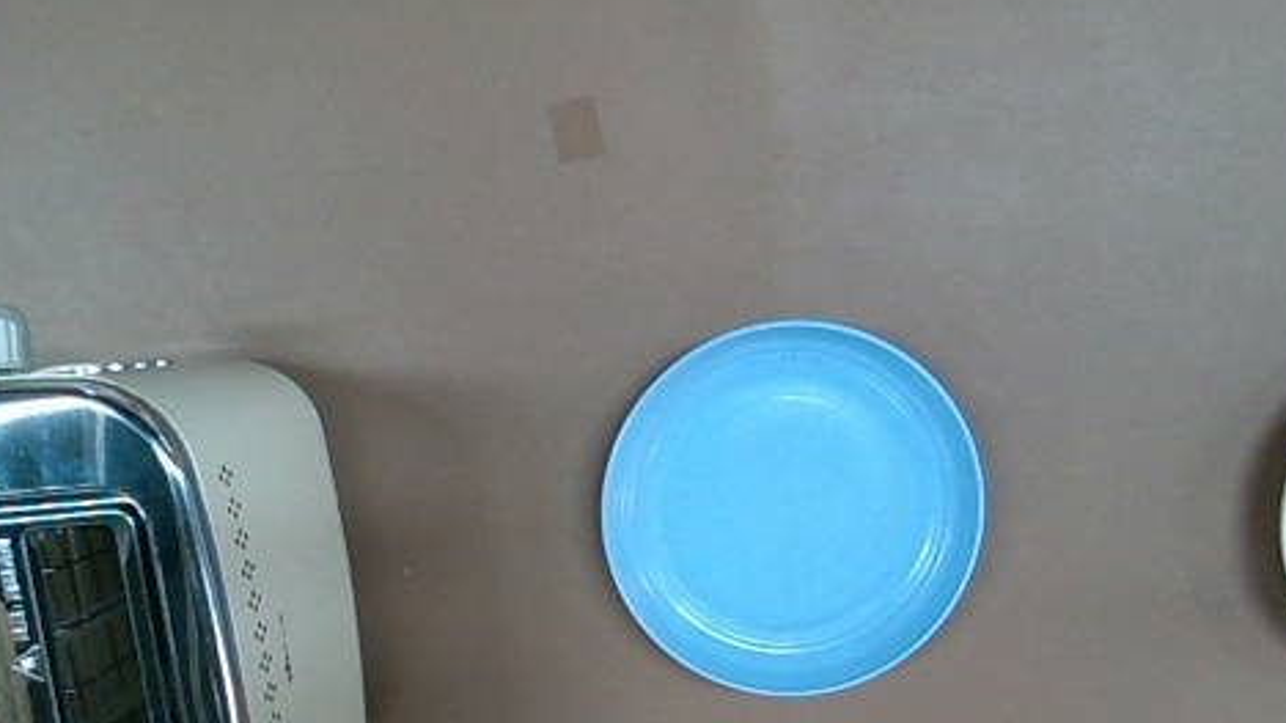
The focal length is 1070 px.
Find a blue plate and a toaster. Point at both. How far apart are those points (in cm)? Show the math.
Blue plate: at (792, 504), depth ≈ 56.8 cm
Toaster: at (144, 504), depth ≈ 39.6 cm
Difference across the image ≈ 26.8 cm
Depth difference = 56.8 - 39.6 = 17.2 cm
Total distance = √(difference across the image² + depth difference²) = √(26.8² + 17.2²) = 31.8 cm
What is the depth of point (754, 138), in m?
0.543
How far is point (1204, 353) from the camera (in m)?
0.558
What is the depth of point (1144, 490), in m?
0.572
